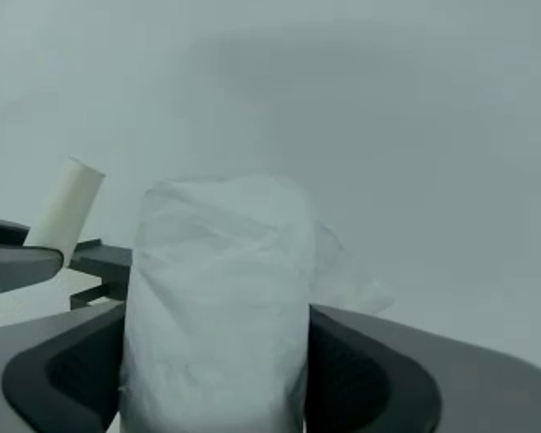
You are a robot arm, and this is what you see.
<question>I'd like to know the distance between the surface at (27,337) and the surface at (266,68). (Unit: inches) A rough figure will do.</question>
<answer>13 in</answer>
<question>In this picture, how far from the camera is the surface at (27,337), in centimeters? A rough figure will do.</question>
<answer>5 cm</answer>
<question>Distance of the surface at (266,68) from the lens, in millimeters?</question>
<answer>272 mm</answer>
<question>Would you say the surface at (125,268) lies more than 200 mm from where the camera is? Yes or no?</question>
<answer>Yes</answer>
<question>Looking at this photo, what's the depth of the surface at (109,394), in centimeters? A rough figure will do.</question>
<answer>8 cm</answer>
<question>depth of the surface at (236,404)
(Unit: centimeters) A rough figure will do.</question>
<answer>8 cm</answer>
